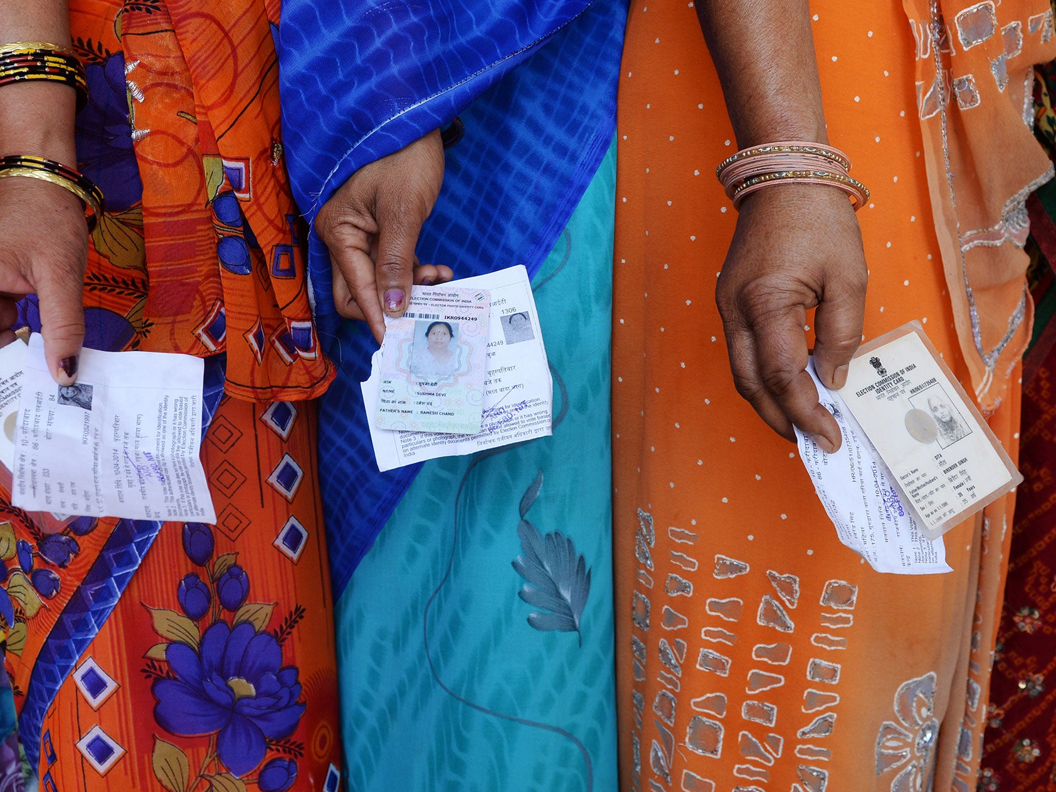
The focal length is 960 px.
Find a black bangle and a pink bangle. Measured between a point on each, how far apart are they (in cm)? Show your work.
Black bangle: pixel (21, 73), depth ≈ 49.4 cm
Pink bangle: pixel (789, 170), depth ≈ 45.1 cm
Offset across the image ≈ 38.2 cm
Depth offset = 49.4 − 45.1 = 4.3 cm
Total distance = √(offset across the image² + depth offset²) = √(38.2² + 4.3²) = 38.4 cm
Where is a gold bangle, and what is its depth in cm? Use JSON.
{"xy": [804, 177], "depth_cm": 45.0}
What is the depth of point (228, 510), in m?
0.564
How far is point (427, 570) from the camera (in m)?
0.579
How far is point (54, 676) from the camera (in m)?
0.563
